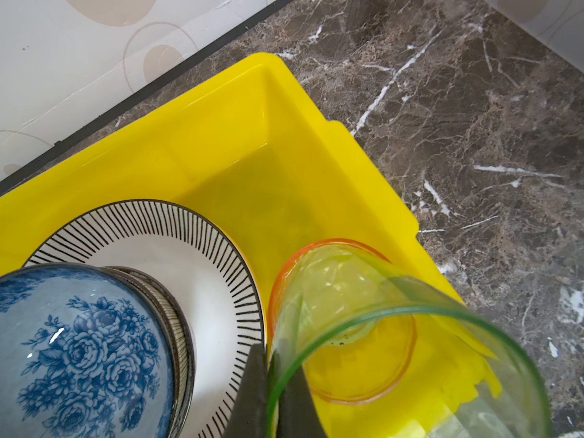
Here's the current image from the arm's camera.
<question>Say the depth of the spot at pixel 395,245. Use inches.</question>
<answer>Roughly 6.1 in.</answer>
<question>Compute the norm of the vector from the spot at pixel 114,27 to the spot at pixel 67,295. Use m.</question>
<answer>It comes to 0.277 m.</answer>
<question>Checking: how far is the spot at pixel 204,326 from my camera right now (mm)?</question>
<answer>Roughly 196 mm from the viewpoint.</answer>
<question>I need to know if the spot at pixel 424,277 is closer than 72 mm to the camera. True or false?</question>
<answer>false</answer>
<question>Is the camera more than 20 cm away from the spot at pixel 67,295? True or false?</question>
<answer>false</answer>
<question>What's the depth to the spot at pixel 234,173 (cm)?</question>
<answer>Around 26.0 cm.</answer>
